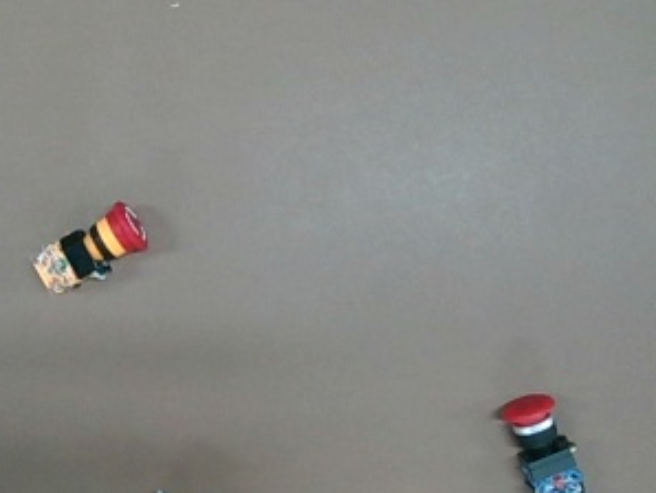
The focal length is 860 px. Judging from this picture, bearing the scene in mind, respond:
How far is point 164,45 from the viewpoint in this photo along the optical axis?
619 mm

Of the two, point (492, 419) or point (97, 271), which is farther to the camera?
point (492, 419)

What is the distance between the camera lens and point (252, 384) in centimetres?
62.3

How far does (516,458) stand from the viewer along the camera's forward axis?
0.63 metres

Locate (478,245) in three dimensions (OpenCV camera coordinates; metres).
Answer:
(0.108, 0.000, 0.630)

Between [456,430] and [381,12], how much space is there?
30.6cm

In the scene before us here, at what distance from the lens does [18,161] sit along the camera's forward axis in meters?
0.61

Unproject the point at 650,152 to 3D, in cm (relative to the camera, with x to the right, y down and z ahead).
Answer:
(22.8, -6.5, 63.4)

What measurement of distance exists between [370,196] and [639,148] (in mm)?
193

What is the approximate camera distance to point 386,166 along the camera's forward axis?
0.63 m

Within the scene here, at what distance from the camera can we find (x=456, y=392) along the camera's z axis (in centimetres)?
63.0

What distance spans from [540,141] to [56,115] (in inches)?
13.72

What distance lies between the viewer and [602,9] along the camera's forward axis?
2.075 feet

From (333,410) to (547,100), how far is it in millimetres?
270

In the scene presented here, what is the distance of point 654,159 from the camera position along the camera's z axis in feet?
2.08

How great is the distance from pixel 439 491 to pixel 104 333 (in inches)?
10.85

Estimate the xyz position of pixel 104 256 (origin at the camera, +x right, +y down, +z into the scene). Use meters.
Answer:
(-0.158, 0.007, 0.593)

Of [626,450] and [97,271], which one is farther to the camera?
[626,450]

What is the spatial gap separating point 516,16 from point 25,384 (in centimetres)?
44.4

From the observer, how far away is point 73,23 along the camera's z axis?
2.022ft
